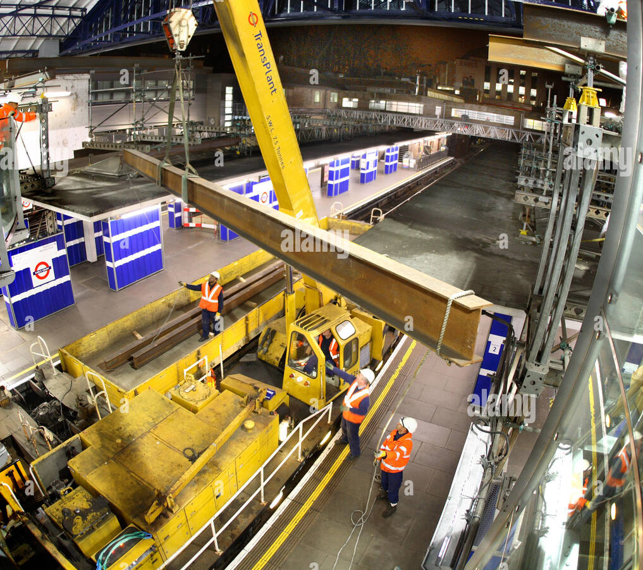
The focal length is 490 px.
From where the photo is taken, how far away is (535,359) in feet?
19.5

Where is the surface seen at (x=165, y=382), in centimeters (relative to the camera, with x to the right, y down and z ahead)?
(-332, 207, 1041)

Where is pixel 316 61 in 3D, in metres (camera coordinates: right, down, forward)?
(-0.27, -11.78, 25.27)

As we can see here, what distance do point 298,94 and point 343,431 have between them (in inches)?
670

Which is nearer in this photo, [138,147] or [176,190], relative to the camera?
[176,190]

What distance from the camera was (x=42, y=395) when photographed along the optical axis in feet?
32.2

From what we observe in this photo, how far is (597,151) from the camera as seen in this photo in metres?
4.51

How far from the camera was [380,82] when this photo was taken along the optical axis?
67.9 feet

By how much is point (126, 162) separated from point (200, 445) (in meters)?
5.93

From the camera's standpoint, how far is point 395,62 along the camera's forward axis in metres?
23.6

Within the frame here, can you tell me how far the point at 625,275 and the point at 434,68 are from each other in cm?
2334

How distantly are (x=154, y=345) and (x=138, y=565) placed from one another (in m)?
5.54

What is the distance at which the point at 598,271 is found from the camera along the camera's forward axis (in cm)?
252

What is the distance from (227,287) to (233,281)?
1.75ft

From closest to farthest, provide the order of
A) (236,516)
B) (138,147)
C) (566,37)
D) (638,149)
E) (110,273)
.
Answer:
(638,149) < (566,37) < (236,516) < (110,273) < (138,147)

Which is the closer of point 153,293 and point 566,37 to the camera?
point 566,37

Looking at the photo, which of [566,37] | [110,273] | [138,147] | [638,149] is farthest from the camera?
[138,147]

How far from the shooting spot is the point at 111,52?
116ft

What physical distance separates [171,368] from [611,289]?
938cm

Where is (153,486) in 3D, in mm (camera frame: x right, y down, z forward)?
(-2186, 2613, 6363)

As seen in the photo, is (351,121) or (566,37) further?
(351,121)

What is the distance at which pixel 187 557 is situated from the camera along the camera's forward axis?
7021mm

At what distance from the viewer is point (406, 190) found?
26.3 metres
